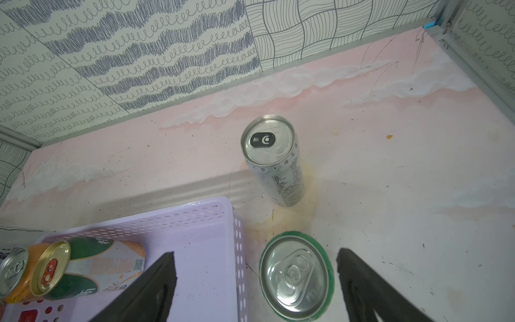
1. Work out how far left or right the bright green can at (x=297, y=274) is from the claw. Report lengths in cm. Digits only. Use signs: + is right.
3.3
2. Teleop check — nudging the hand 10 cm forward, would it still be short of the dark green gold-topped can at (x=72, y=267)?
no
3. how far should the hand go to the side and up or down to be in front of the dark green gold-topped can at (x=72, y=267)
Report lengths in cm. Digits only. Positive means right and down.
(-21.6, 11.5)
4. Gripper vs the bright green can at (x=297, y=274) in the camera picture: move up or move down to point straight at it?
down
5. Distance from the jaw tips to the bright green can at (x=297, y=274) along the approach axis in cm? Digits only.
2.9
